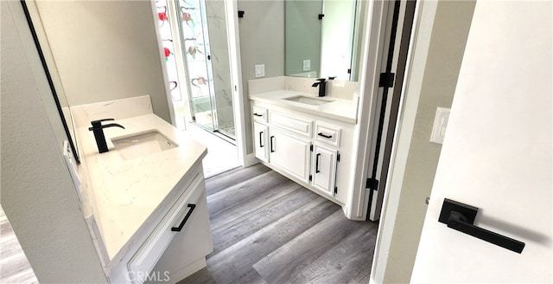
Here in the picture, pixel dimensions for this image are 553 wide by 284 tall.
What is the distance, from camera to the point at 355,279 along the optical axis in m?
1.55

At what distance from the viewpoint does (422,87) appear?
902 millimetres

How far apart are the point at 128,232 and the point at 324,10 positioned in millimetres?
2674

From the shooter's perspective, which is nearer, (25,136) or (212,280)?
(25,136)

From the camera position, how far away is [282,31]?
279cm

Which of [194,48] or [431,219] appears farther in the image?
[194,48]

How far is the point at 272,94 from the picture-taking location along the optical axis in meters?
2.70

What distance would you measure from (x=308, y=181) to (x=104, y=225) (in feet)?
5.97

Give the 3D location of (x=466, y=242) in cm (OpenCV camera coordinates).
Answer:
(51, 27, 66)

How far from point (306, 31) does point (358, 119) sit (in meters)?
1.50

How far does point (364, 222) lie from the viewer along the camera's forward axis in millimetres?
2051

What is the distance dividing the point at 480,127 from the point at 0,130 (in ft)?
3.07

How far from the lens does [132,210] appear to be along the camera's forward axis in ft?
2.69

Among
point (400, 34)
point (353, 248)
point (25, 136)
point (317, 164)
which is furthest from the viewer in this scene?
point (317, 164)

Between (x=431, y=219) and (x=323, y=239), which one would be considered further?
(x=323, y=239)

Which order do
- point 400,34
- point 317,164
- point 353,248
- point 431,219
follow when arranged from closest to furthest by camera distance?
point 431,219
point 400,34
point 353,248
point 317,164

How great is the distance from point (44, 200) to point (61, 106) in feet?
2.62

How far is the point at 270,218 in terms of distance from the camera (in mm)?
2096

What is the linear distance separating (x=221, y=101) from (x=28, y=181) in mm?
3615

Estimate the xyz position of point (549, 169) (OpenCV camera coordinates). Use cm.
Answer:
(56, 6, 51)

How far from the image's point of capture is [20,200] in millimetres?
435

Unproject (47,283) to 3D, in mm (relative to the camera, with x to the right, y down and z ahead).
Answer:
(-462, 285, 501)

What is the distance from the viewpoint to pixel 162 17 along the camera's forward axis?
4.27m
